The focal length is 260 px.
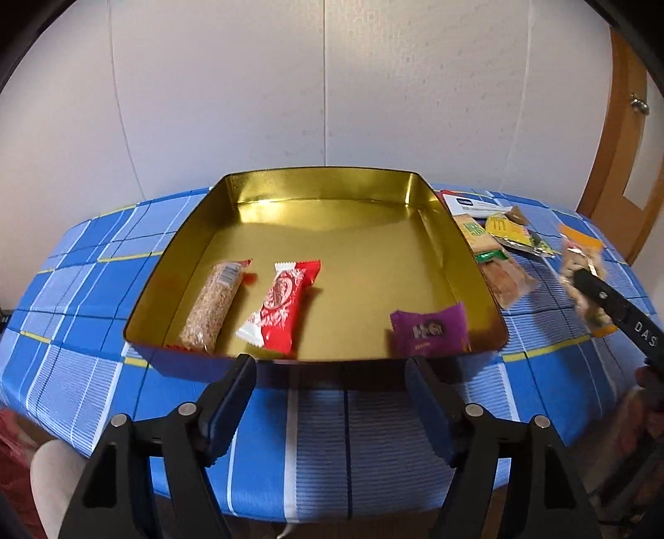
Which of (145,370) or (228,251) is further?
(228,251)

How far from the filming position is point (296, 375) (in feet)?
0.490

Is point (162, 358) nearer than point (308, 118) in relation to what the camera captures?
Yes

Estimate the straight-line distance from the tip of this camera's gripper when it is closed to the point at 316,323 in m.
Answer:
0.084

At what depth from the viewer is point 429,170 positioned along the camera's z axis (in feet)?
1.417

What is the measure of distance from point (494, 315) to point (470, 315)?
0.121ft

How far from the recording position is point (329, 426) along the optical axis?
0.154 metres

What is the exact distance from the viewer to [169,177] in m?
0.397

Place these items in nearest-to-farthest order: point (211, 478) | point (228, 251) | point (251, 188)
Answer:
point (211, 478)
point (228, 251)
point (251, 188)

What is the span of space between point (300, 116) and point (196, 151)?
20.2 cm

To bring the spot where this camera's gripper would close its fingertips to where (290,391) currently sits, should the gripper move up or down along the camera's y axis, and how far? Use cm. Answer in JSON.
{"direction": "down", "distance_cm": 3.8}

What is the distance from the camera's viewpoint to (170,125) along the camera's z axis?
322 mm

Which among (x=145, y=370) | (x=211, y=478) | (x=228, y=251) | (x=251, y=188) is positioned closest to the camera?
(x=211, y=478)

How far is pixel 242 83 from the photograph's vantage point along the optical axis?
29.6 centimetres

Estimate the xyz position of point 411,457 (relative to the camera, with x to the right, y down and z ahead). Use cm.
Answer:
(5.3, 11.2, 13.6)

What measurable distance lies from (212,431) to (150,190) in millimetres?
546

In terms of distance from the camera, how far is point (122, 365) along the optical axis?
17.2cm

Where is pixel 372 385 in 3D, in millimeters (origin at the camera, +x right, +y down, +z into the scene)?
(28, 66, 164)

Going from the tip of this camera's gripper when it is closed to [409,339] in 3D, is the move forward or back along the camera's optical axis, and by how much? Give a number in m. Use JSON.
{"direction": "forward", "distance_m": 0.043}

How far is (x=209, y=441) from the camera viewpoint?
0.062 meters

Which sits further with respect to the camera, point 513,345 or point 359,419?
point 513,345

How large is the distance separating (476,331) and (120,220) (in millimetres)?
583

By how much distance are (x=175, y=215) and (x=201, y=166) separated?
0.121 m

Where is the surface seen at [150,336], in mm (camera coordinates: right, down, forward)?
(-153, 41, 174)

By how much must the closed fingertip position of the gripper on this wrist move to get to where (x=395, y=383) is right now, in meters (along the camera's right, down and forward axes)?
(0.044, 0.030, 0.031)

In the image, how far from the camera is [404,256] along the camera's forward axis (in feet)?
0.889

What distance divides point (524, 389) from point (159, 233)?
0.484 m
